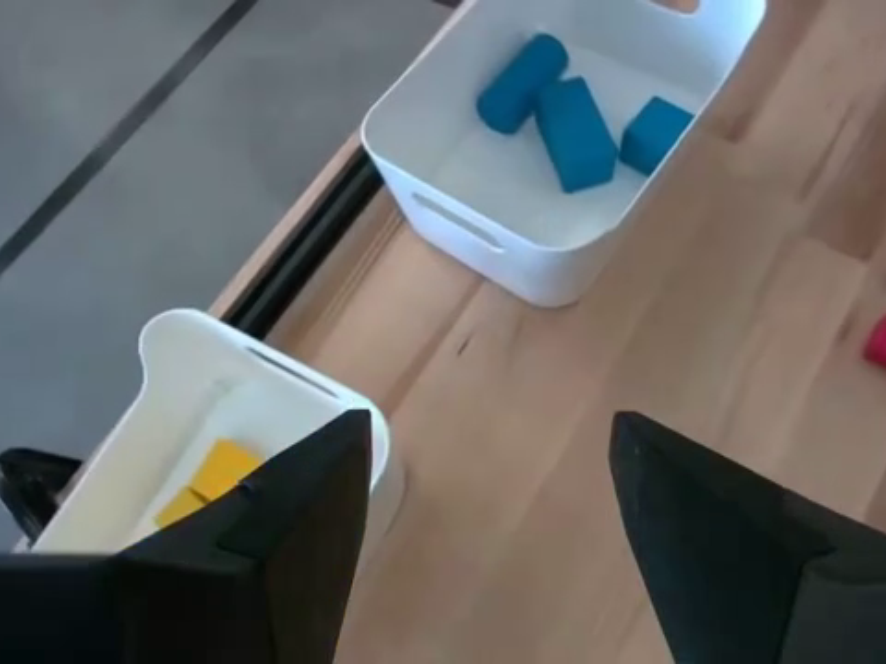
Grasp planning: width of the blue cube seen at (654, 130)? Around 2.7 centimetres.
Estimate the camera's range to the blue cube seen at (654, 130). Around 34.5 centimetres.
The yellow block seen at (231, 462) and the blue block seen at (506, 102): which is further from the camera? The blue block.
